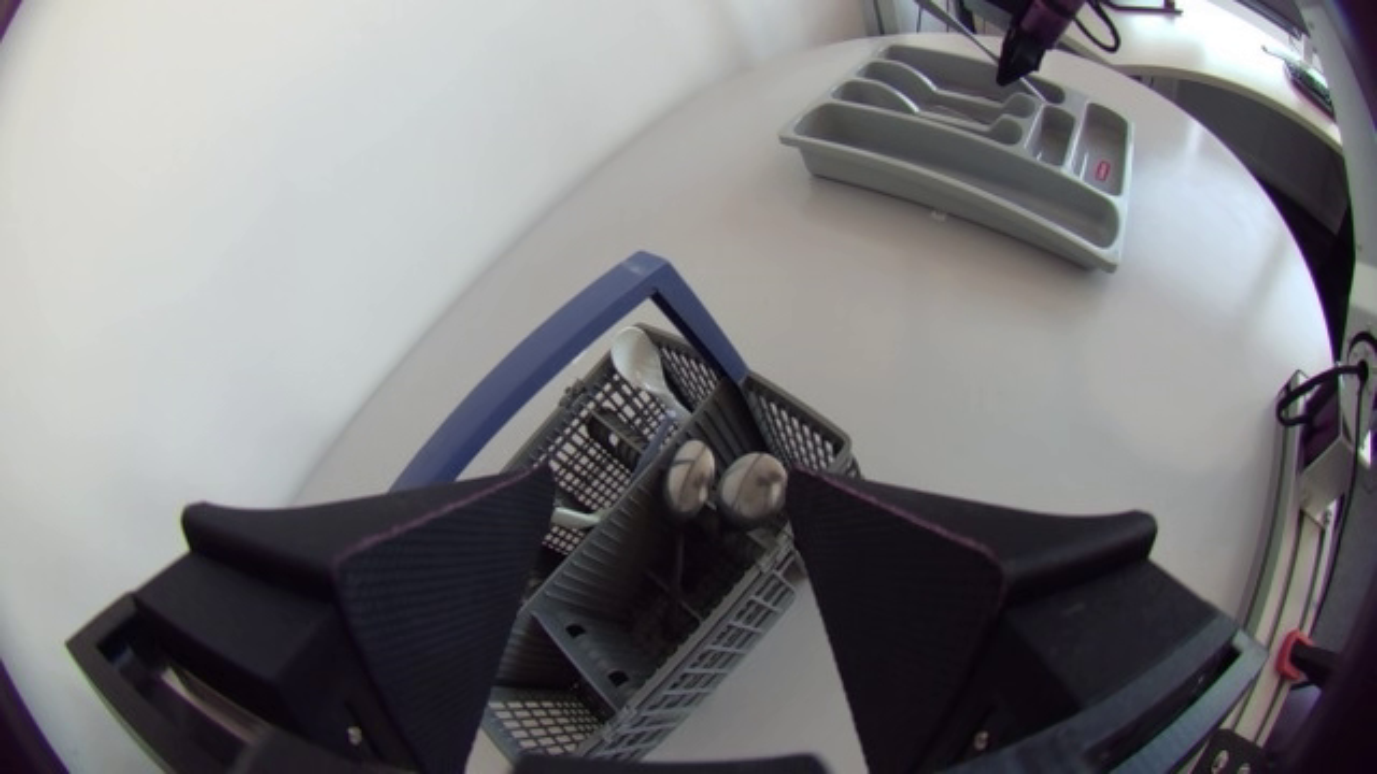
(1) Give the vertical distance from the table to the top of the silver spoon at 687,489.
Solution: 120 millimeters
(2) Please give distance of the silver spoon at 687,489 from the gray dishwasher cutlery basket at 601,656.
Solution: 98 millimeters
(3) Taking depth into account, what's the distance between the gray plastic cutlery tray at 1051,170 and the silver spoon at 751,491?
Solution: 403 millimeters
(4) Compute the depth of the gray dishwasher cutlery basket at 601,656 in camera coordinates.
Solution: 206 millimeters
